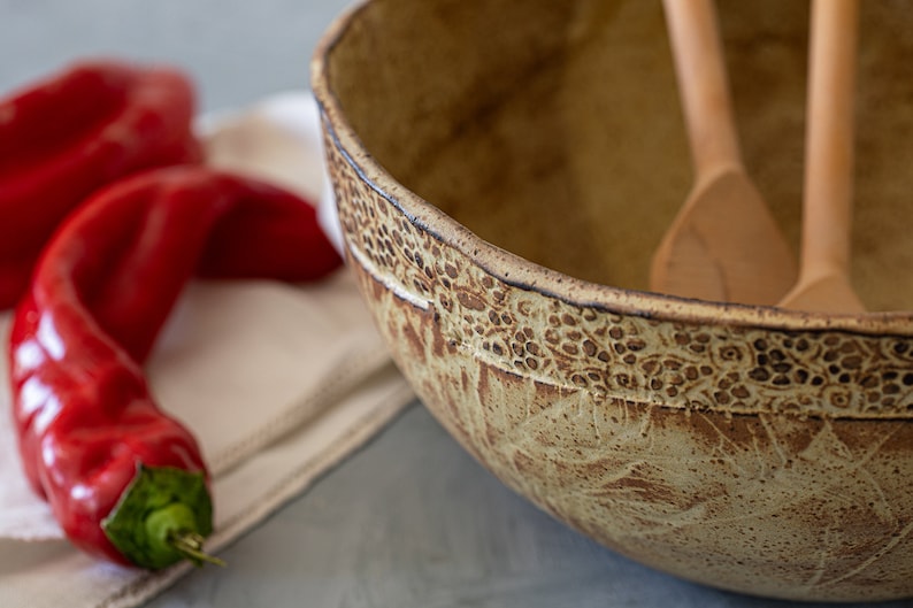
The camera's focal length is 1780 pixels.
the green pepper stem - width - 0.7cm
